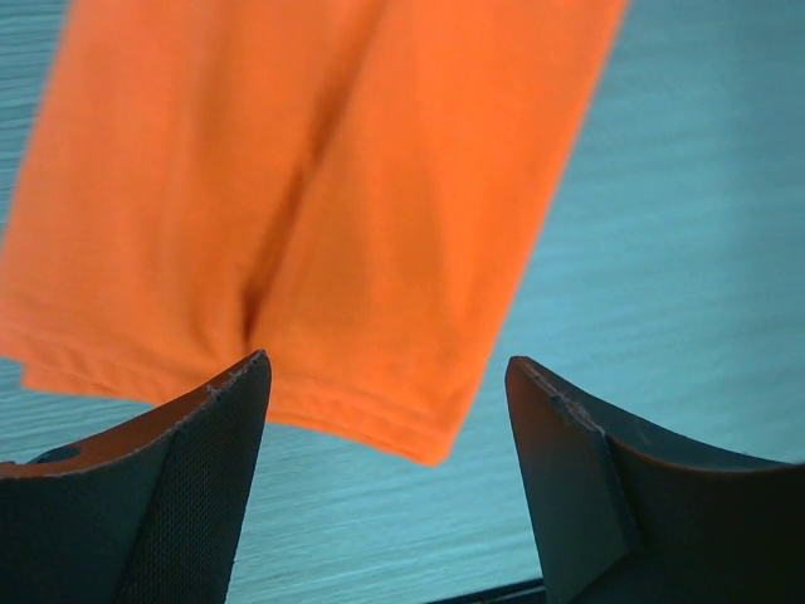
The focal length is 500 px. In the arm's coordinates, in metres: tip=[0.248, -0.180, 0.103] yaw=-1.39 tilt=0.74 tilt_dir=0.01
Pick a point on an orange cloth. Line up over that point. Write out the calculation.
Orange cloth: pixel (311, 181)
Going straight down, the gripper lands at: (365, 316)
Error right in the image ≈ -0.024 m
Error up in the image ≈ 0.061 m
Image right, in the arm's axes = (cos(yaw), sin(yaw)) = (cos(-1.39), sin(-1.39)) = (0.180, -0.984)
Image up, in the arm's axes = (-sin(yaw), cos(yaw)) = (0.984, 0.180)
Move = error right · image right + error up · image up = -0.024 · (0.180, -0.984) + 0.061 · (0.984, 0.180) = (0.056, 0.035) m
Target = tip + move = (0.248, -0.180) + (0.056, 0.035) = (0.304, -0.145) m
Distance to move = √(0.056² + 0.035²) = 0.066 m
Lined up to begin with (within 0.02 m)? 0.066 ≥ 0.02, so no
